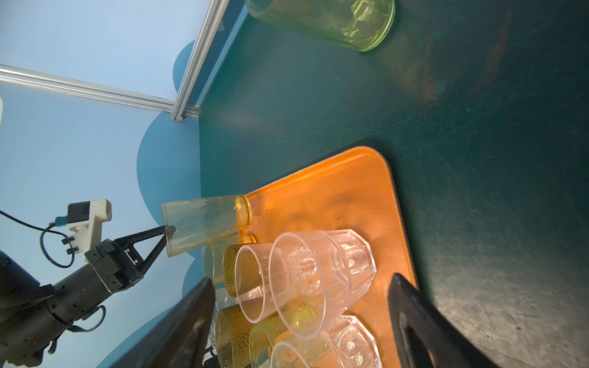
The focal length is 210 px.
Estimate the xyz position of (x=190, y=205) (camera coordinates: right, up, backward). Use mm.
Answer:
(-191, -62, -376)

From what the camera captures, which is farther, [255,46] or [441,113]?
[255,46]

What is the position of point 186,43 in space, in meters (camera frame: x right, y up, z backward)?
(-0.317, 0.339, -0.597)

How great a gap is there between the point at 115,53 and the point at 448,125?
0.83 m

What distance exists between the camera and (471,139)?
16.8 centimetres

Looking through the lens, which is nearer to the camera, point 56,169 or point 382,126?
point 382,126

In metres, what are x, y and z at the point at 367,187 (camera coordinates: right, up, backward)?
(0.081, -0.020, -0.236)

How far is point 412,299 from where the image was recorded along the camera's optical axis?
0.08m

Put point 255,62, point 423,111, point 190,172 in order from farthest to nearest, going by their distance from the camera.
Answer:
point 190,172, point 255,62, point 423,111

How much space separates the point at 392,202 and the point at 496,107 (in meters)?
0.11

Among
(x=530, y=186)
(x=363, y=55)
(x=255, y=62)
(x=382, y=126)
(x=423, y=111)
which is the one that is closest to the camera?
(x=530, y=186)

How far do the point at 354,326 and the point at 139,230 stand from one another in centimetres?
74.9

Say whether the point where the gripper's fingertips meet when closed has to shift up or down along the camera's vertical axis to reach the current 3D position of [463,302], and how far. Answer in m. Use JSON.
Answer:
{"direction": "down", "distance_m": 0.051}

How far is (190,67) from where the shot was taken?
0.60m

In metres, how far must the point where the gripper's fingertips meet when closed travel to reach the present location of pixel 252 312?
0.22

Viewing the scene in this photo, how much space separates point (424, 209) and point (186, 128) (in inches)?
34.85

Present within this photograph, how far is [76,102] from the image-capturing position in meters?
0.67

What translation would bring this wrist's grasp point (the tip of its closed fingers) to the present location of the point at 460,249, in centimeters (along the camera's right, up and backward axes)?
(13.6, -1.2, -7.7)

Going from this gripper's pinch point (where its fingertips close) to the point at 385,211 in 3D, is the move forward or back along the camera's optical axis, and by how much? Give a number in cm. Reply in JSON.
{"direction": "forward", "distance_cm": 12.4}

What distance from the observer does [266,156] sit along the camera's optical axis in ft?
1.39

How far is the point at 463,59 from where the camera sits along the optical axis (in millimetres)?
174

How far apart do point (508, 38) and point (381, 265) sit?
0.687 feet

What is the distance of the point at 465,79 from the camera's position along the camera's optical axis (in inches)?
6.81

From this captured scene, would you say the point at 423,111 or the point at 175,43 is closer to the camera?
the point at 423,111

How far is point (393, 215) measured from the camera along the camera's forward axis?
21.2cm

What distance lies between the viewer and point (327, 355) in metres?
0.19

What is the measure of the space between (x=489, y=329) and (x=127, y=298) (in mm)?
870
